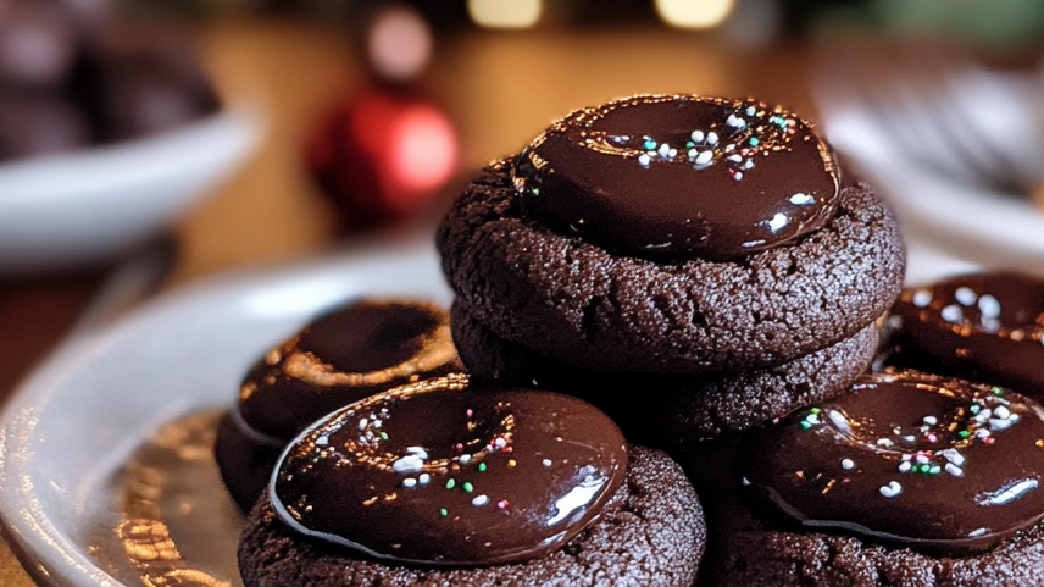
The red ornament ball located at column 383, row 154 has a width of 3.7 centimeters.
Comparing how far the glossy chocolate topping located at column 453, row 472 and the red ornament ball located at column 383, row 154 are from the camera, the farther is the red ornament ball.
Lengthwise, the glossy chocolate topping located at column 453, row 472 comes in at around 4.8 centimeters.
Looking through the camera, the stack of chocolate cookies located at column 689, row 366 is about 30.7 centimeters away.
